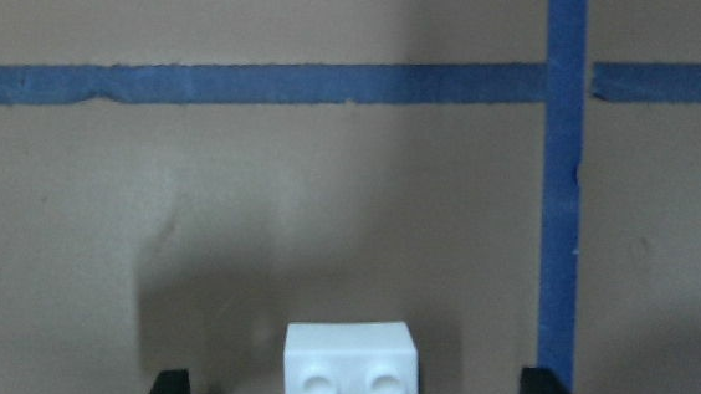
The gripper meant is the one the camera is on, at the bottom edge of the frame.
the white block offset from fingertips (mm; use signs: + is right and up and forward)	[-3, +10, -18]
